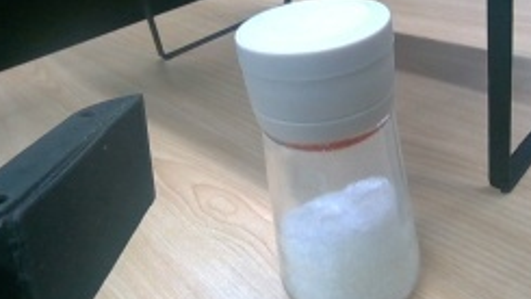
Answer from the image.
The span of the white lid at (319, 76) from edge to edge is 0.049 m.
